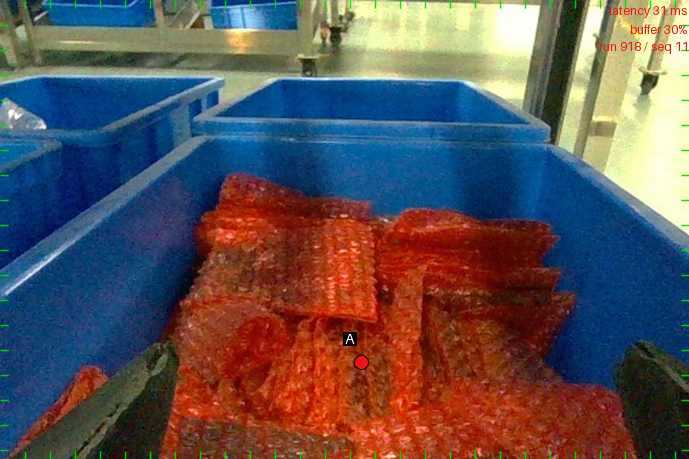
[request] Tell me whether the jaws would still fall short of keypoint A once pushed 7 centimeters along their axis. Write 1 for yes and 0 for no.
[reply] 1
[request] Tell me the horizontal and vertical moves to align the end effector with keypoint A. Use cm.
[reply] 0.1 to the left / 16.6 down
